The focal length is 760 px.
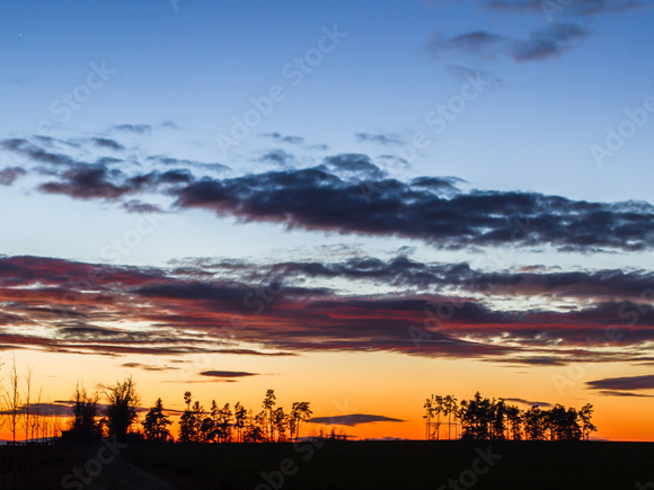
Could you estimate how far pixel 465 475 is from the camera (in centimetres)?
6745

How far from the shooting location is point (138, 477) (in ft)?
202

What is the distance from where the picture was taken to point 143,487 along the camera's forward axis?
162ft

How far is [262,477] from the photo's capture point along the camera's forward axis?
206 ft

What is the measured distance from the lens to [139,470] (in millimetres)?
74422
